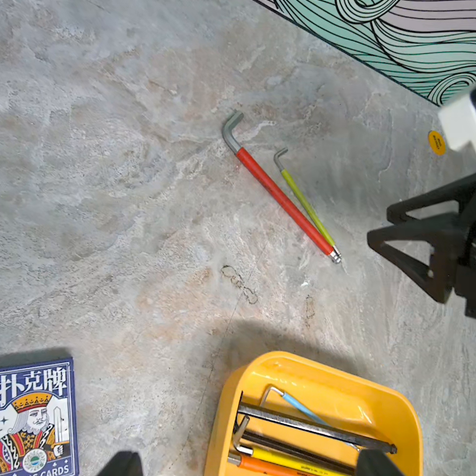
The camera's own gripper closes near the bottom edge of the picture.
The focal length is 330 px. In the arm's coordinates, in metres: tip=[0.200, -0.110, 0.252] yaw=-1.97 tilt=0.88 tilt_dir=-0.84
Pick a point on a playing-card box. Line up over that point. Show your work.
Playing-card box: at (31, 430)
Going straight down, the gripper lands at: (125, 412)
Offset right in the picture ≈ -0.072 m
Offset up in the picture ≈ -0.010 m
Picture right, in the arm's axes = (cos(yaw), sin(yaw)) = (cos(-1.97), sin(-1.97)) = (-0.389, -0.921)
Picture up, in the arm's axes = (-sin(yaw), cos(yaw)) = (0.921, -0.389)
Move = offset right * picture right + offset up * picture up = -0.072 * (-0.389, -0.921) + (-0.010) * (0.921, -0.389) = (0.019, 0.070) m
Target = tip + move = (0.200, -0.110) + (0.019, 0.070) = (0.219, -0.040) m
Distance to move = sqrt(0.019^2 + 0.070^2) = 0.073 m
Already lined up (within 0.02 m)? 0.073 >= 0.02, so no
